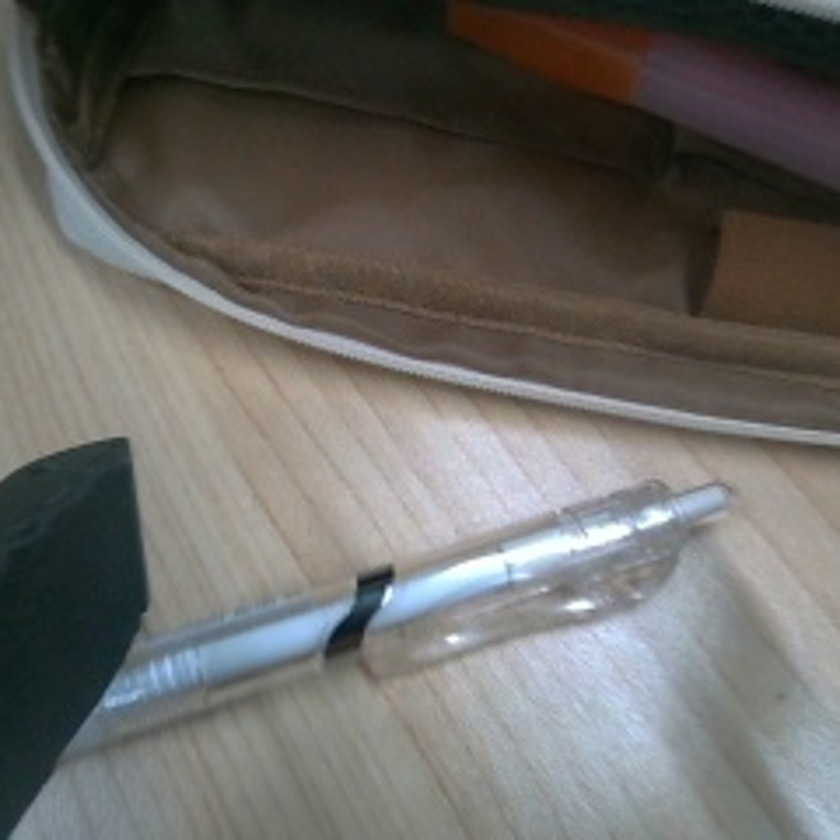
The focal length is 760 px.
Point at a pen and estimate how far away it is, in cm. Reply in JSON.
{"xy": [540, 575], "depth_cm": 11.8}
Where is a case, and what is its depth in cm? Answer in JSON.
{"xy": [439, 218], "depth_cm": 13.8}
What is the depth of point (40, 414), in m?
0.128
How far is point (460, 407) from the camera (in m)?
0.131
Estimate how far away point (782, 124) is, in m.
0.132
